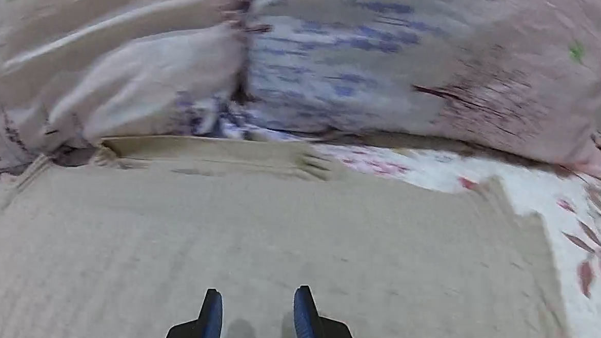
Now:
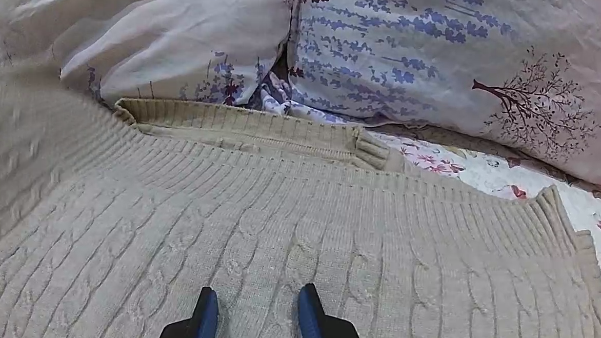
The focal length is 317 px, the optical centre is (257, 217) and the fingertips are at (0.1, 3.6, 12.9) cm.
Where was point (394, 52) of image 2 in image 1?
[332, 70]
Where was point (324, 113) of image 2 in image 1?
[279, 133]
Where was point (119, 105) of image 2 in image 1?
[101, 145]
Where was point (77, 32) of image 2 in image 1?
[59, 82]
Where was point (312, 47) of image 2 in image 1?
[261, 75]
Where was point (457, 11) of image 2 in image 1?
[387, 23]
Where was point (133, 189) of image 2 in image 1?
[122, 215]
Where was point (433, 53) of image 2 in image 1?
[369, 65]
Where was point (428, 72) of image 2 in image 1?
[367, 84]
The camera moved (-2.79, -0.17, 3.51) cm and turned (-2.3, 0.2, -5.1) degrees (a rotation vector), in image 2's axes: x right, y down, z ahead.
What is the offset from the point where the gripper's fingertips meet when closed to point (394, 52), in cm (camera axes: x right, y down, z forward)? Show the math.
Same point in image 1: (332, 70)
Lens distortion: too large to triangulate
Depth ≈ 19.1 cm
Right of the camera ≈ 9.9 cm
Down from the camera ≈ -12.0 cm
Offset = (right, down, depth) − fingertips = (9.9, -12.0, 19.1) − (0.1, 3.6, 12.9) = (9.8, -15.6, 6.2) cm
Is that point where the fingertips would close? no
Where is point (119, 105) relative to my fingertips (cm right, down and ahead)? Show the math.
Same point in image 1: (101, 145)
Lens distortion: too large to triangulate
Depth ≈ 22.4 cm
Right of the camera ≈ -11.1 cm
Down from the camera ≈ -8.9 cm
Offset = (right, down, depth) − fingertips = (-11.1, -8.9, 22.4) − (0.1, 3.6, 12.9) = (-11.2, -12.5, 9.5) cm
Is that point where the fingertips would close? no
